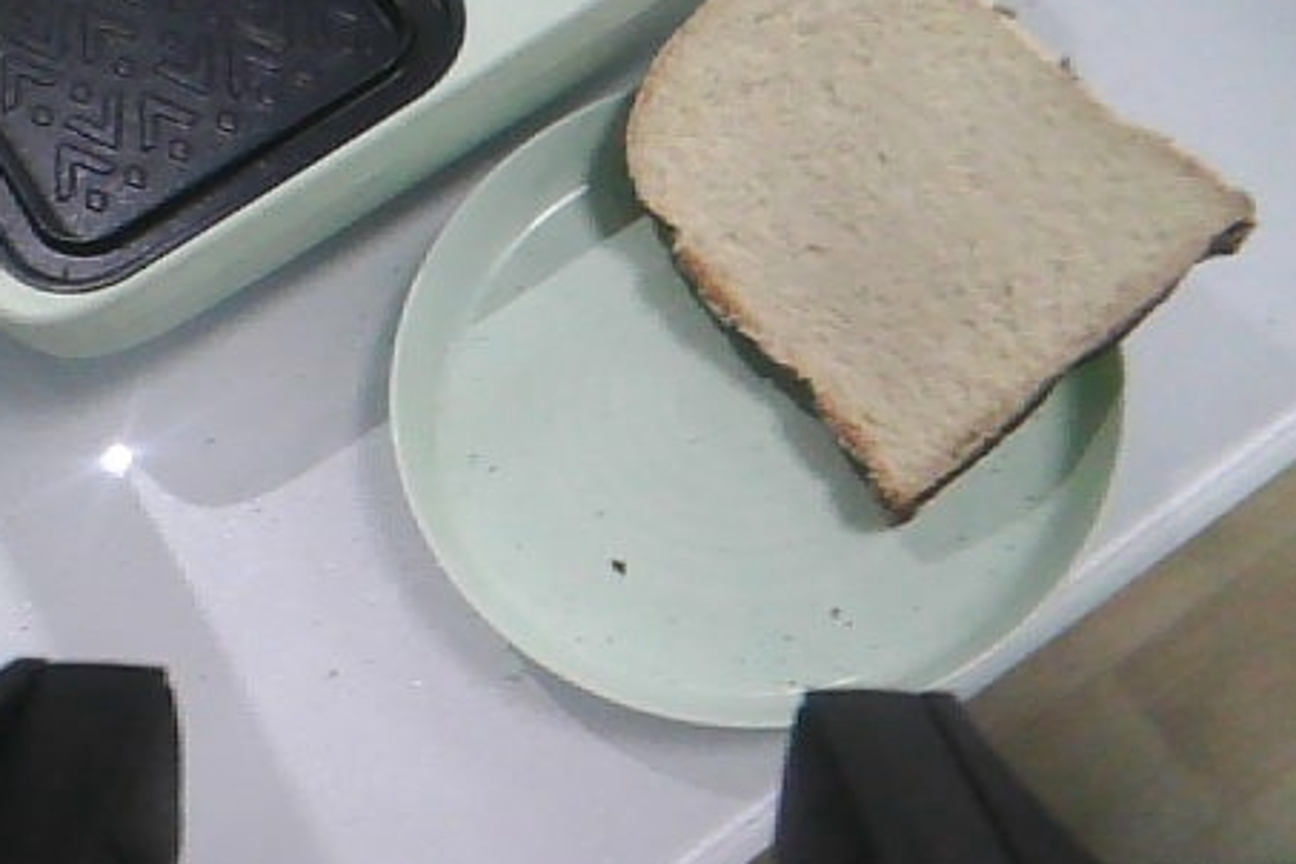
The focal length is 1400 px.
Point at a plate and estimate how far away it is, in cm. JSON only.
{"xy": [633, 502], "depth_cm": 36.7}
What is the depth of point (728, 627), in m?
0.35
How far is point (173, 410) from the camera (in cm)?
39.9
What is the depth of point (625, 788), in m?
0.34
